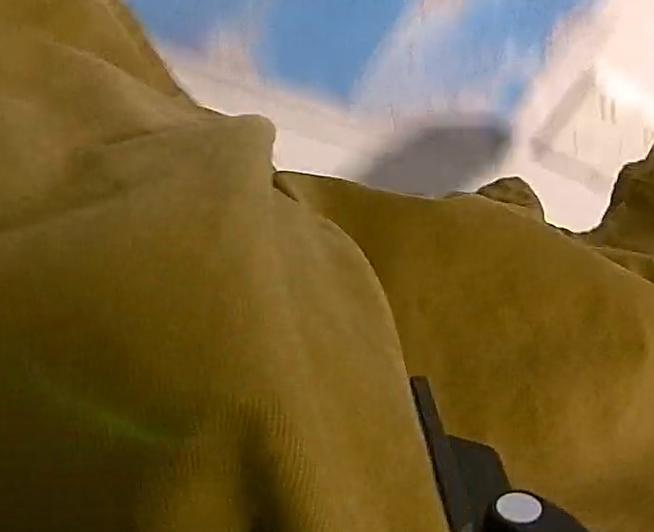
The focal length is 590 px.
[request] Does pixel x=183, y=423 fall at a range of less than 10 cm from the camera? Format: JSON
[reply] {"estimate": true}
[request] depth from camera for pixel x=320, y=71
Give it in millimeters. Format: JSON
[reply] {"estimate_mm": 353}
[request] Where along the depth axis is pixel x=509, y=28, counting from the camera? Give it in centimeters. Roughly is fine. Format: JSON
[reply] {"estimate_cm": 37}
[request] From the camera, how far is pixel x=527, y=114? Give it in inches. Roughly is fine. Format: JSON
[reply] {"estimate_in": 17}
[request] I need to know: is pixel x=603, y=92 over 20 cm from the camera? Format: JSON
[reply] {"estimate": true}
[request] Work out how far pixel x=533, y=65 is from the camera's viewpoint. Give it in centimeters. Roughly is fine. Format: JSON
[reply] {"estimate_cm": 40}
